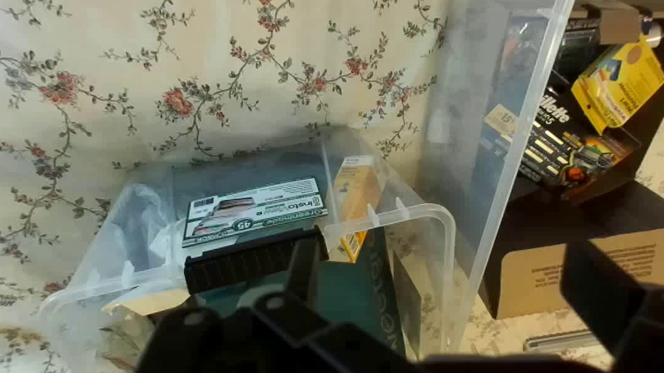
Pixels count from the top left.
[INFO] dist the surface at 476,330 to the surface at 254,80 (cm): 66.9
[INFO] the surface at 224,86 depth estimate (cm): 57.0
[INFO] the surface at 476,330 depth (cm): 91.1
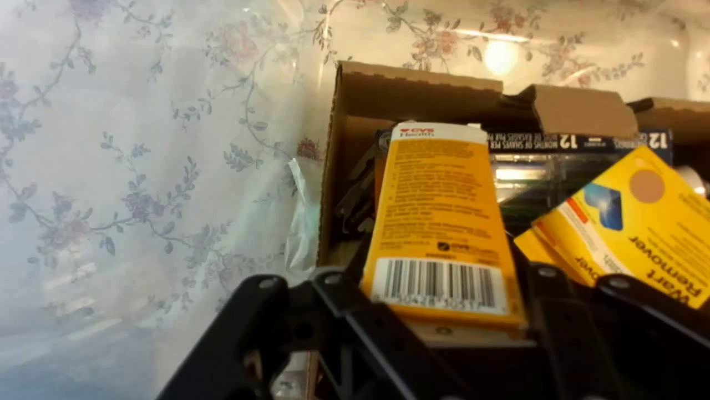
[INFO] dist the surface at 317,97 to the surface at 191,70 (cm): 10.3
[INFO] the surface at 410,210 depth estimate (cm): 14.7
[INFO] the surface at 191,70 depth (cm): 32.6
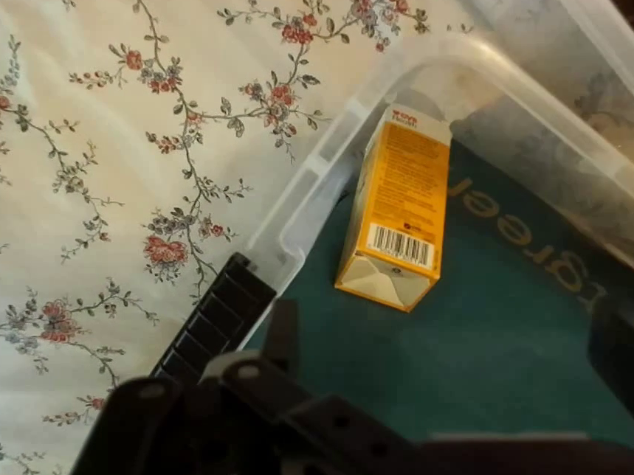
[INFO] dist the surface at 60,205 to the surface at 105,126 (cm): 8.2
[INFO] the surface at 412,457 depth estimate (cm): 8.1
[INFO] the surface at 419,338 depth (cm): 31.0
